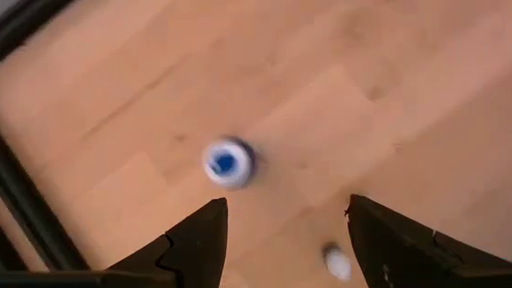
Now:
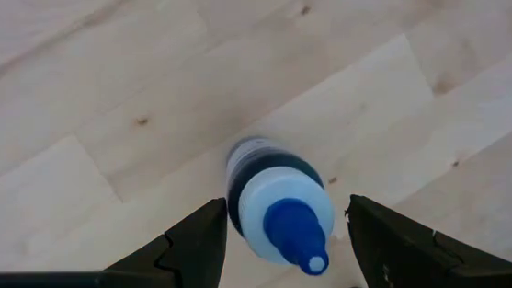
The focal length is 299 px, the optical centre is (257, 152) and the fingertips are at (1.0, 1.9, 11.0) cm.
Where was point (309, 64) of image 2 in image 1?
[277, 93]
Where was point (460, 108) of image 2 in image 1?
[391, 108]
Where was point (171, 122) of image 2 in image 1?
[197, 137]
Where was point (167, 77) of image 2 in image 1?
[193, 110]
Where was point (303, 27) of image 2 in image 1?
[272, 72]
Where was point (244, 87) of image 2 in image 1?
[236, 111]
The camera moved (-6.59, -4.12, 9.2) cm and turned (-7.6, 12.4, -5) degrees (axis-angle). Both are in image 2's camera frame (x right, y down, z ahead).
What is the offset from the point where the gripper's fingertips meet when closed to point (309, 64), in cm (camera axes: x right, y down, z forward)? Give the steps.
Match in image 1: (277, 93)
Lens distortion: small
Without the rotation = (277, 93) rotated by (7.6, -12.4, 5) degrees = (219, 49)
Parallax in x = 219 - 309 = -90 px
Pixels from centre = 219 - 257 = -38 px
Depth = (focal length * move right - pixels from centre * move ahead) / parallax = (299 * (-6.59) - (-38) * 9.2) / (-90) = (-1970.41 - (-349.6)) / (-90) = -1620.81 / (-90) = 18.0 cm
Right of the camera = (x - centre x) * depth / focal length = (309 - 257) * 18.0 / 299 = 3.1 cm
Down from the camera = (y - centre y) * depth / focal length = (64 - 152) * 18.0 / 299 = -5.3 cm
Offset = (right, down, depth) - fingertips = (3.1, -5.3, 18.0) - (1.0, 1.9, 11.0) = (2.1, -7.2, 7.0) cm
Would closing now pinch that exact spot? no
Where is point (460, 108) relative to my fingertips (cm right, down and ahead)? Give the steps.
Match in image 1: (391, 108)
Lens distortion: small
Without the rotation = (391, 108) rotated by (7.6, -12.4, 5) degrees = (326, 80)
Parallax in x = 326 - 460 = -134 px
Pixels from centre = 326 - 257 = 69 px
Depth = (focal length * move right - pixels from centre * move ahead) / parallax = (299 * (-6.59) - 69 * 9.2) / (-134) = (-1970.41 - 634.8) / (-134) = -2605.21 / (-134) = 19.4 cm
Right of the camera = (x - centre x) * depth / focal length = (460 - 257) * 19.4 / 299 = 13.2 cm
Down from the camera = (y - centre y) * depth / focal length = (108 - 152) * 19.4 / 299 = -2.9 cm
Offset = (right, down, depth) - fingertips = (13.2, -2.9, 19.4) - (1.0, 1.9, 11.0) = (12.2, -4.8, 8.4) cm
Would closing now pinch that exact spot? no
